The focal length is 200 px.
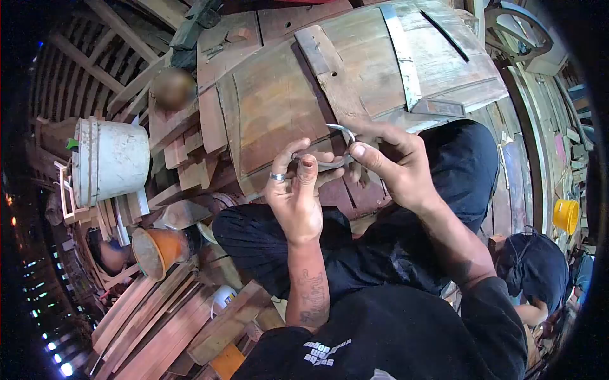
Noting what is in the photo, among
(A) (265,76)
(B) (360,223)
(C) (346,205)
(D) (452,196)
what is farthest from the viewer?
(C) (346,205)

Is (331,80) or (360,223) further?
(360,223)

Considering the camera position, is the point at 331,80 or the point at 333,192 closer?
the point at 331,80

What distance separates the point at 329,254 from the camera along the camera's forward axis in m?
0.40

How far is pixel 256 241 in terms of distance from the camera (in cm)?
46.4

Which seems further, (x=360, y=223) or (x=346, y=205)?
(x=346, y=205)

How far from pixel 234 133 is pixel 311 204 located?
0.23 m

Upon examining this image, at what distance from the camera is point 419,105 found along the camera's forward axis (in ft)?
0.79

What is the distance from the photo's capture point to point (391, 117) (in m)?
0.26

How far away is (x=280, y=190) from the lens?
0.24 meters

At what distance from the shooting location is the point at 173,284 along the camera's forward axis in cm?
119.0

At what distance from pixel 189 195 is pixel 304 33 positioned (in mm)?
832

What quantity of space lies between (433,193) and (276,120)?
266 mm

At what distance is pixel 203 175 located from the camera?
0.60 metres

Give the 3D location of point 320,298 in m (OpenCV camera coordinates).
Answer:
(0.033, 0.187, 0.312)

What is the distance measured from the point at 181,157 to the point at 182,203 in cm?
22.5

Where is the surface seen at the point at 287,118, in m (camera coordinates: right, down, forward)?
(-0.024, -0.126, 0.307)

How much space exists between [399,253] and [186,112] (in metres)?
0.61

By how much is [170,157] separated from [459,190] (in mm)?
788

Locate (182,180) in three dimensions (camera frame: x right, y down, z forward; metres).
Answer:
(-0.436, -0.051, 0.620)

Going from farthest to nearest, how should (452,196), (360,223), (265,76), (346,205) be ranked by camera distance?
1. (346,205)
2. (360,223)
3. (265,76)
4. (452,196)

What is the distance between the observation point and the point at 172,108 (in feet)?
1.75

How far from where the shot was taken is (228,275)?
4.229 feet
